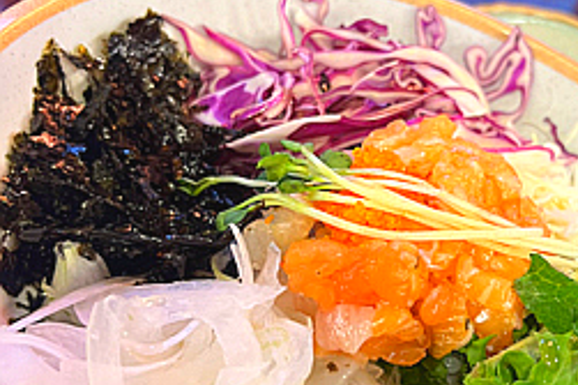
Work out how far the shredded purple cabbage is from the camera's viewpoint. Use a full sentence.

The camera's distance to the shredded purple cabbage comes out to 39.1 cm.

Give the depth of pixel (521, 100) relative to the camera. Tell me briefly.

Pixel (521, 100) is at a depth of 40.5 cm.

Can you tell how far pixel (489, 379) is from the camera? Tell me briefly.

Pixel (489, 379) sits 30.8 cm from the camera.

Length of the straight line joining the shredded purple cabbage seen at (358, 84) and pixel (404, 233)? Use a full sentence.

The segment joining the shredded purple cabbage seen at (358, 84) and pixel (404, 233) has a length of 8.8 cm.

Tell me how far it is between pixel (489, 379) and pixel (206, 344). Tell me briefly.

The 3D distance between pixel (489, 379) and pixel (206, 344) comes to 7.7 cm.

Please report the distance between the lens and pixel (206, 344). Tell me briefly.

The scene depth at pixel (206, 344) is 30.7 cm.

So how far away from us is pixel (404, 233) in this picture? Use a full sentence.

Relative to the camera, pixel (404, 233) sits at a depth of 32.1 cm.

